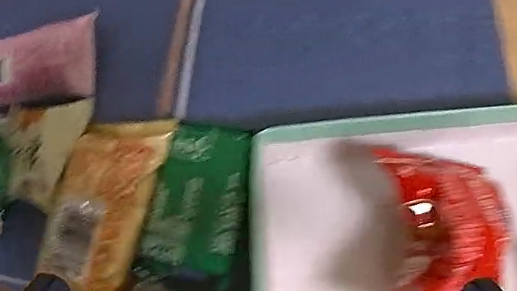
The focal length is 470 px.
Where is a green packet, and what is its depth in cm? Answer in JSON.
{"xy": [191, 245], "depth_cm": 20.1}
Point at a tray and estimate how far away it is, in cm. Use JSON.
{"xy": [325, 215], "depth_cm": 22.2}
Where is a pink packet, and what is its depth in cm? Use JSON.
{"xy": [53, 61], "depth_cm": 25.0}
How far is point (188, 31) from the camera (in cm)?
28.1
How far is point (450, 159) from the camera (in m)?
0.225
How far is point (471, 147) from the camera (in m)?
0.226
